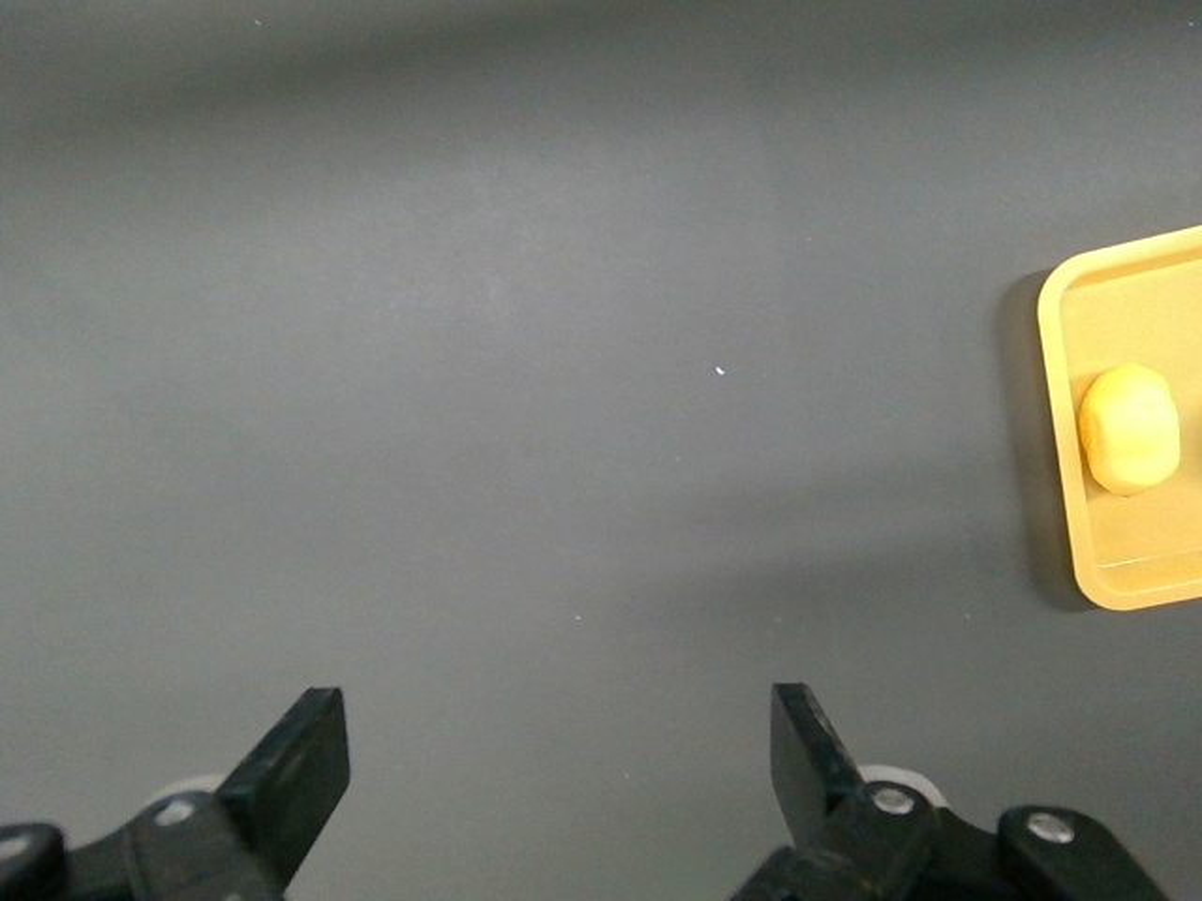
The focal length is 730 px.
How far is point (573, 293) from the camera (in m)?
0.548
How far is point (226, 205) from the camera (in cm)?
55.3
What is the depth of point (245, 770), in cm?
11.8
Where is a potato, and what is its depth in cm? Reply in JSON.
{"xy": [1133, 430], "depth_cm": 49.0}
